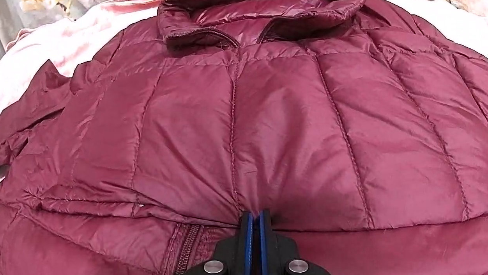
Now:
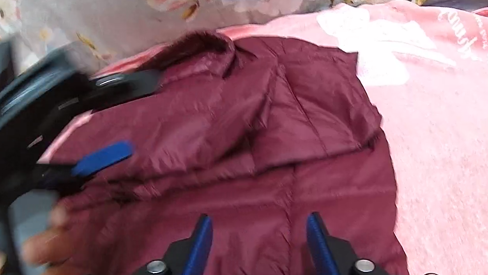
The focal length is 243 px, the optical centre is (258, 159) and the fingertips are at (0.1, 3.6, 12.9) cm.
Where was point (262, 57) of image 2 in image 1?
[401, 28]
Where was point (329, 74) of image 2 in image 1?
out of view
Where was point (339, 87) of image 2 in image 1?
out of view
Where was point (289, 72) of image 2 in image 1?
[461, 66]
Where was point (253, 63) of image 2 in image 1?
[392, 32]
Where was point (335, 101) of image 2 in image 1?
out of view
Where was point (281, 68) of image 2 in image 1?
[448, 55]
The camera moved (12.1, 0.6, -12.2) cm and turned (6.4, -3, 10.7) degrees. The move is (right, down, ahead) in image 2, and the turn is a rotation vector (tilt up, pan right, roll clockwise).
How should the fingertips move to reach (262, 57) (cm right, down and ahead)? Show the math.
Same point in image 1: (401, 28)
Lens distortion: too large to triangulate
Depth by eye ≈ 31.3 cm
Right of the camera ≈ 0.5 cm
Down from the camera ≈ -14.1 cm
Offset = (right, down, depth) - fingertips = (0.5, -14.1, 31.3) - (0.1, 3.6, 12.9) = (0.4, -17.7, 18.4) cm
Between the fingers? no
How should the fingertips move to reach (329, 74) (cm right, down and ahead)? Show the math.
Same point in image 1: out of view, so can't triangulate
Depth by eye ≈ 23.0 cm
Right of the camera ≈ 7.3 cm
Down from the camera ≈ -8.7 cm
Offset = (right, down, depth) - fingertips = (7.3, -8.7, 23.0) - (0.1, 3.6, 12.9) = (7.2, -12.3, 10.1) cm
Between the fingers? no
